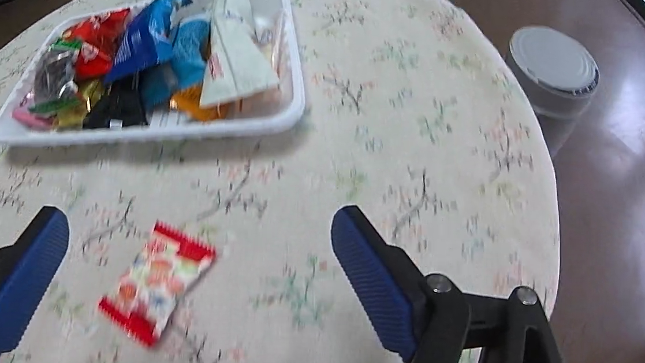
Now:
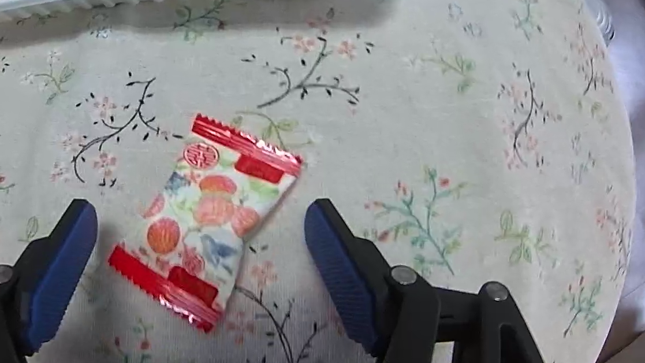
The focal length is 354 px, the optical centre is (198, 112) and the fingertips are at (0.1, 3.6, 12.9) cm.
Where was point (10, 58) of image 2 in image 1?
[43, 175]
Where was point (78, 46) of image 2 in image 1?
[89, 171]
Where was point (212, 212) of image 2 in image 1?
[156, 278]
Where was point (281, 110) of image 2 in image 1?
[211, 219]
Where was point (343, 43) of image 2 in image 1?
[261, 170]
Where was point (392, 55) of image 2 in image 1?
[297, 177]
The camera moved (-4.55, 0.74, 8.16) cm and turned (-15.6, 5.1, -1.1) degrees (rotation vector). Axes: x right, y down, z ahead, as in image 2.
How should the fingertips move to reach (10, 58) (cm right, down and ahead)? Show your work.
Same point in image 1: (43, 175)
Lens distortion: too large to triangulate
Estimated depth ≈ 18.8 cm
Right of the camera ≈ -11.2 cm
Down from the camera ≈ -3.2 cm
Offset = (right, down, depth) - fingertips = (-11.2, -3.2, 18.8) - (0.1, 3.6, 12.9) = (-11.3, -6.8, 5.9) cm
Between the fingers? no
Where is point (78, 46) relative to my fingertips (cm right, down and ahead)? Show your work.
Same point in image 1: (89, 171)
Lens distortion: too large to triangulate
Estimated depth ≈ 17.8 cm
Right of the camera ≈ -6.4 cm
Down from the camera ≈ -3.5 cm
Offset = (right, down, depth) - fingertips = (-6.4, -3.5, 17.8) - (0.1, 3.6, 12.9) = (-6.5, -7.1, 4.9) cm
Between the fingers? no
